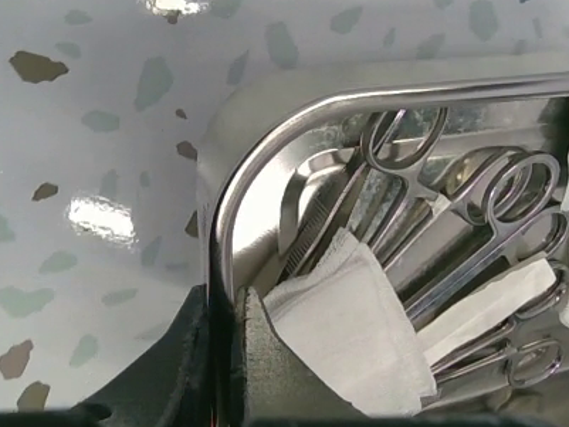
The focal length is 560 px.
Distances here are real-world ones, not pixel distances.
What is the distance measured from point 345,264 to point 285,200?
0.089 ft

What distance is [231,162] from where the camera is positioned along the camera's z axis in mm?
109

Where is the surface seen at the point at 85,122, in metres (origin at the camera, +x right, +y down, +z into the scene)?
(-0.076, -0.035, 0.206)

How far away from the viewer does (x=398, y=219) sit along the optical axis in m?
0.171

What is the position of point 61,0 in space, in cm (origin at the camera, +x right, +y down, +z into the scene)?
(-7.8, -7.5, 18.8)

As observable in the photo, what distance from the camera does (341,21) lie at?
8.91 inches

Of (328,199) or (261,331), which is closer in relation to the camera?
(261,331)

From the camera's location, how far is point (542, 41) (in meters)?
0.264

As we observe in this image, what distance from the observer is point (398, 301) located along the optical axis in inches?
6.82

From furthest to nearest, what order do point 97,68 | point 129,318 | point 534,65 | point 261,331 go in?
1. point 129,318
2. point 97,68
3. point 534,65
4. point 261,331

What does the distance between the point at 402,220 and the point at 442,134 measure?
0.029 m

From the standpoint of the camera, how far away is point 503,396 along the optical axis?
228 millimetres

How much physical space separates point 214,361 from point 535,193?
5.37 inches

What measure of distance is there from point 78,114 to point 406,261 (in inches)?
5.14

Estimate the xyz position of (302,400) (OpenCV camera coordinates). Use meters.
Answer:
(0.002, 0.026, 0.077)

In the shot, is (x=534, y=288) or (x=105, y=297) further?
(x=105, y=297)

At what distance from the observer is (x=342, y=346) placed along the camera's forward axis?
16.9 cm

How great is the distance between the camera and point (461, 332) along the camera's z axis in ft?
0.663

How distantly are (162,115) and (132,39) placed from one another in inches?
1.22

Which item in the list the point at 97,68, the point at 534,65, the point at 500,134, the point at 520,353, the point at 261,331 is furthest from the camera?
the point at 520,353

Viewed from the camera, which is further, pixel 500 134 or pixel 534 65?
pixel 500 134

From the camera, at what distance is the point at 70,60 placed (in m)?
0.196
